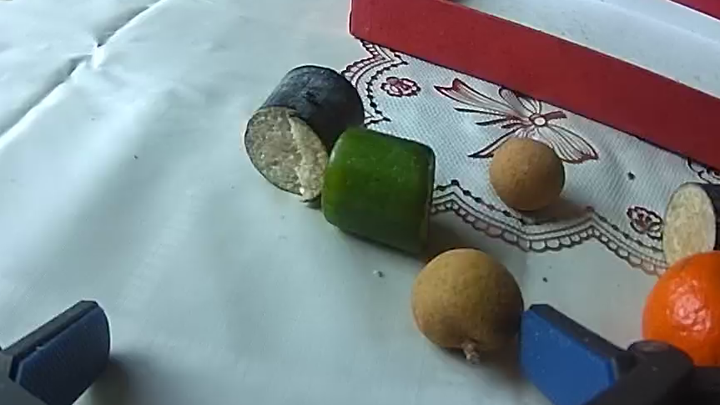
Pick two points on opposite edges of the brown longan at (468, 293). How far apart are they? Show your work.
Physical size ≈ 2.8 cm
Edge pixels: (455, 353), (478, 249)
Size in pixels = √((478 − 455)² + (353 − 249)²) = 107 px
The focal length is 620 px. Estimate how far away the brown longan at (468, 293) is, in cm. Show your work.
Depth = focal length × physical size ÷ size in pixels = 620 × 2.8 ÷ 107 = 16.2 cm
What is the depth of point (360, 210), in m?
0.182
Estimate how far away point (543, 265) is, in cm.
19.3
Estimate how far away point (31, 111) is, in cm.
24.4
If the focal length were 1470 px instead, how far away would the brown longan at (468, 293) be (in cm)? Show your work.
Depth = focal length × physical size ÷ size in pixels = 1470 × 2.8 ÷ 107 = 38.5 cm
